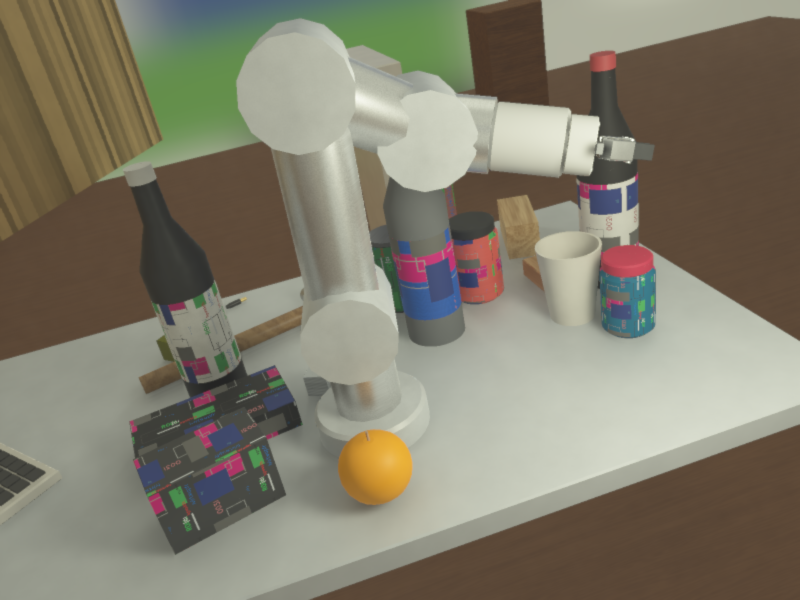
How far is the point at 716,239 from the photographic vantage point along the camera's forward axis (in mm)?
2607

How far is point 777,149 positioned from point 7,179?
434.5cm

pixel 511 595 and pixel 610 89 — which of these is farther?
pixel 511 595

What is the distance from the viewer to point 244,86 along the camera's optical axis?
0.54 m

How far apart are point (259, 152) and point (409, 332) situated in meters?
4.33

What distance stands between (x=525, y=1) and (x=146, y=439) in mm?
3372

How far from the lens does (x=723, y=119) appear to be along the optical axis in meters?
3.79

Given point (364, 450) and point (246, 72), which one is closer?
point (246, 72)

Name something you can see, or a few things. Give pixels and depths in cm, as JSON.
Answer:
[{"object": "cup", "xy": [570, 275], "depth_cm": 82.2}, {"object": "block", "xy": [518, 226], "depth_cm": 103.3}]

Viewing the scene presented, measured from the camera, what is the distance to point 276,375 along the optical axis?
82.2 centimetres

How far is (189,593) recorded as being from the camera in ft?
1.99

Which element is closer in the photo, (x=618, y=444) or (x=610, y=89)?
(x=618, y=444)

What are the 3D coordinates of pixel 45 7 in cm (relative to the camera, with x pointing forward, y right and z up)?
(465.7, -240.2, 198.2)

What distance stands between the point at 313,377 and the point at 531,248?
1.373 feet

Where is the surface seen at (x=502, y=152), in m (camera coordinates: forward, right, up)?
(0.640, 0.095, 0.137)

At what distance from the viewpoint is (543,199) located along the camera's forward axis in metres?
3.25

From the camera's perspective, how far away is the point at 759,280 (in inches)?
90.75

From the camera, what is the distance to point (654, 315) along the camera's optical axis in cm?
81.5
